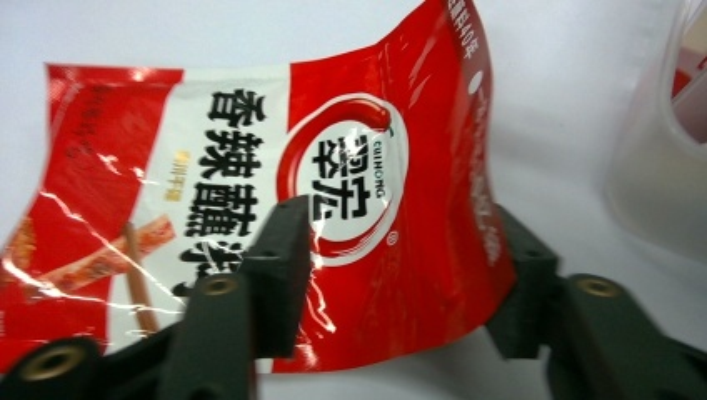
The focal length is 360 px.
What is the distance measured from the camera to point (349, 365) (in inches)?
4.60

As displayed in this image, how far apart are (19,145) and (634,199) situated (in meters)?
0.290

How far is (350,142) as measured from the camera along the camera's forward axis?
16.6cm

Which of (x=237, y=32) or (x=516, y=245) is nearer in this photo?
(x=516, y=245)

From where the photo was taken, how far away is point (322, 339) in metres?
0.121

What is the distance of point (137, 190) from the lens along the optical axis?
14.7 centimetres

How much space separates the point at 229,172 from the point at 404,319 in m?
0.097

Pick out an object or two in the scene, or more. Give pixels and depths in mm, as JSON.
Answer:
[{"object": "packet", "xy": [367, 157], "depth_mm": 160}]

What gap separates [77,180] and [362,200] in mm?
114

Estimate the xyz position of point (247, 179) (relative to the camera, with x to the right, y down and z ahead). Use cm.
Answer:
(-4.6, -1.0, 15.9)

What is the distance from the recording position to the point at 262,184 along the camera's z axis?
15.8 cm

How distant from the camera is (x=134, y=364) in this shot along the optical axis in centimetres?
6.0

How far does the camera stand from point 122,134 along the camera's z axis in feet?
0.528

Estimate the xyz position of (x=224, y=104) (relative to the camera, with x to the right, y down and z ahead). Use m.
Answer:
(-0.063, -0.048, 0.179)

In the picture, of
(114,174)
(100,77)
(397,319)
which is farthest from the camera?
(100,77)

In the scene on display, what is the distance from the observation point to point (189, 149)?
0.163 meters

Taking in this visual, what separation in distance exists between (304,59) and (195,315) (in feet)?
0.570

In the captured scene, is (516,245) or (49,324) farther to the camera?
(49,324)
